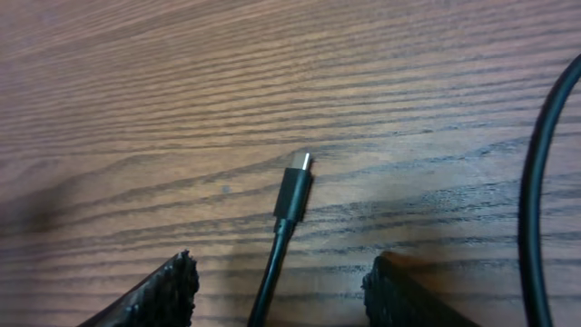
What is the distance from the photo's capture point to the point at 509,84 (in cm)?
10.4

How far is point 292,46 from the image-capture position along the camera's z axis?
143 millimetres

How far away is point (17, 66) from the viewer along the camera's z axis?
24.0 centimetres

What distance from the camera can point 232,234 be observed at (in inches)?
5.02

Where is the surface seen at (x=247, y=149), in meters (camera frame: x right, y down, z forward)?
(-0.019, -0.006, 0.137)

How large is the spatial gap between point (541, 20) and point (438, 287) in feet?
0.335

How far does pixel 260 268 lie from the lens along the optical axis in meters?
0.118

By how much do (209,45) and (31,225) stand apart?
0.507 ft

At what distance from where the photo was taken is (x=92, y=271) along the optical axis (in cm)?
15.1

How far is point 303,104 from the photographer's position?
0.132 meters

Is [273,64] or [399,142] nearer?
[399,142]

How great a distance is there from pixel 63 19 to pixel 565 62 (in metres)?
0.316

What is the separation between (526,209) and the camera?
3.58 inches

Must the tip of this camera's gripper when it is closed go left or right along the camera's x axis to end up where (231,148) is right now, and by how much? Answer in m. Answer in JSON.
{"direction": "left", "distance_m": 0.026}

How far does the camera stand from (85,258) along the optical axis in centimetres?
15.5

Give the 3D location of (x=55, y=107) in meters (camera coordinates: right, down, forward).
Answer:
(-0.163, -0.038, 0.204)

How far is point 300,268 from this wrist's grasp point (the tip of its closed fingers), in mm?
20

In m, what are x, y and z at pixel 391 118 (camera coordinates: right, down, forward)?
(0.041, -0.017, 0.116)

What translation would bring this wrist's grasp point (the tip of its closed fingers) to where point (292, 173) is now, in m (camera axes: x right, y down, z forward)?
(0.002, -0.030, 0.023)

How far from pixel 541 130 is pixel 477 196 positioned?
0.095 ft

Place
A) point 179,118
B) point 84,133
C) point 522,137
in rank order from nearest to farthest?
point 522,137 → point 179,118 → point 84,133

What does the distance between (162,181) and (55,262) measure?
8.1cm

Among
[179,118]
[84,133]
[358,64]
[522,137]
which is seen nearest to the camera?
[522,137]

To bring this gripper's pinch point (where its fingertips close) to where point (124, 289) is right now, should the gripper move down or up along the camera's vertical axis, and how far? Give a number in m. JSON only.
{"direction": "down", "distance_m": 0.026}

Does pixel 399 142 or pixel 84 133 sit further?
pixel 84 133

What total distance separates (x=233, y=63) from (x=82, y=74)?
12.5 cm

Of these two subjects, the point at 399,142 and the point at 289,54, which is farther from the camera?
the point at 289,54
